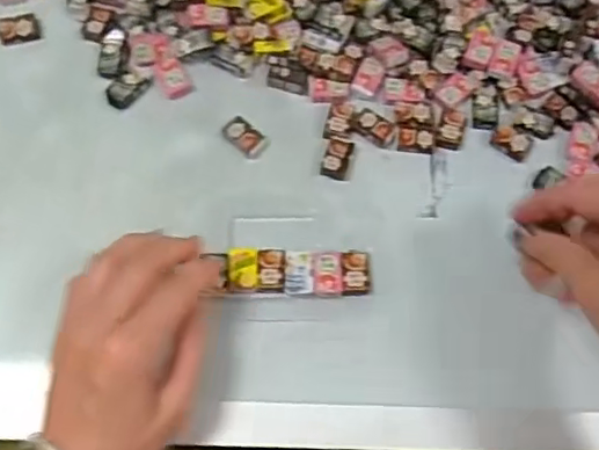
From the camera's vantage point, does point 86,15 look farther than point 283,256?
Yes

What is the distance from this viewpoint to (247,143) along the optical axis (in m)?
0.443

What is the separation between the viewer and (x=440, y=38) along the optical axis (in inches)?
18.46

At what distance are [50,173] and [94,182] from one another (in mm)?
28

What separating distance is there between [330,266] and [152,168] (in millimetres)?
132

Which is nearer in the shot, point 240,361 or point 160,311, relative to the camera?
point 160,311

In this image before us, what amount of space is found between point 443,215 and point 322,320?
0.105m

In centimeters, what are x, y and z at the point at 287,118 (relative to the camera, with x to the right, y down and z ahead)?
(-0.8, -7.0, 45.8)

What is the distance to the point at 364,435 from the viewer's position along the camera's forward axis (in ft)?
1.258

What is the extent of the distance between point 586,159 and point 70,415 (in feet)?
1.136

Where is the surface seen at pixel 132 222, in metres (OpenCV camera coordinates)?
(-0.104, -0.002, 0.432)

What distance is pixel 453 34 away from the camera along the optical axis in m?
0.472

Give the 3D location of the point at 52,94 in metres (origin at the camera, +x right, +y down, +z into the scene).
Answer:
(-0.163, -0.086, 0.456)

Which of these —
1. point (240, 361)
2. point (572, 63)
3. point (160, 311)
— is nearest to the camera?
point (160, 311)

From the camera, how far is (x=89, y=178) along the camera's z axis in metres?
0.439

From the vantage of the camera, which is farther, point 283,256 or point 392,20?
point 392,20

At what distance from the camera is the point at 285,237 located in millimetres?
425

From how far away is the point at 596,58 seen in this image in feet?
1.535

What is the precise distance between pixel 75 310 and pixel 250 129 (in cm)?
16.6

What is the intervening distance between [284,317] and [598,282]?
173mm

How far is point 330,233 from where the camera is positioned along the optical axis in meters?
0.426

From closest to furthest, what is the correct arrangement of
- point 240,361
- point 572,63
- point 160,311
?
point 160,311, point 240,361, point 572,63

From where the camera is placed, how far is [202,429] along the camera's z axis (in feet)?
1.233
